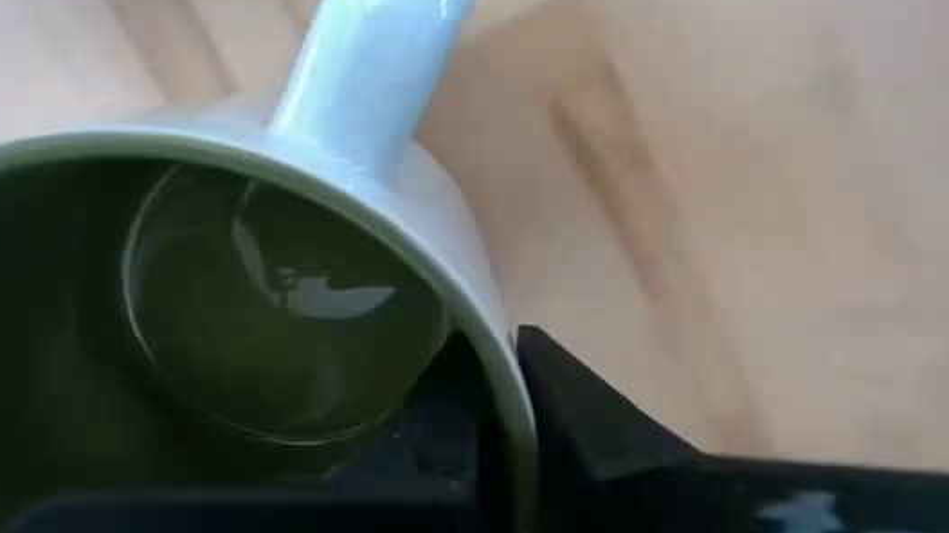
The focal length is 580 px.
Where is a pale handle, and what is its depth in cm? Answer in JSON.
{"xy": [388, 24], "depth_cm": 9.0}
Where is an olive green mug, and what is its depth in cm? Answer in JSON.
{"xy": [218, 314], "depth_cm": 13.6}
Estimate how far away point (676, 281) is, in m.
0.168
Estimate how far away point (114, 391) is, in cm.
13.1
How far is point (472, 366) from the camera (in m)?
0.082
